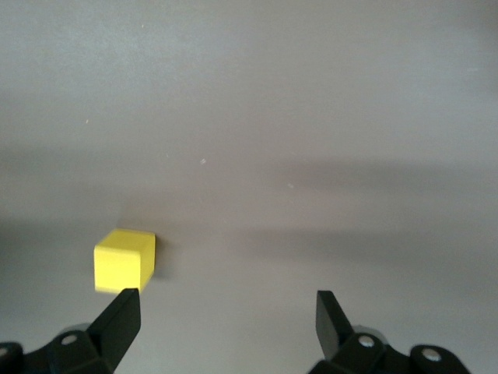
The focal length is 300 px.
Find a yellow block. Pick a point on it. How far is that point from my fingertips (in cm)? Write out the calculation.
Where the fingertips would meet: at (231, 298), depth ~ 16.4 cm
Yellow block: at (125, 253), depth ~ 30.9 cm
Ahead = object depth - fingertip depth = 30.9 - 16.4 = 14.5 cm
Right of the fingertips ~ -11.8 cm
Down from the fingertips ~ 0.8 cm
Total distance = sqrt(ahead**2 + right**2 + down**2) = sqrt(14.5**2 + (-11.8)**2 + 0.8**2) = 18.7 cm
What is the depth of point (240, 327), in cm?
38.4
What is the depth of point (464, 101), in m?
0.300
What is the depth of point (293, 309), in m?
0.374
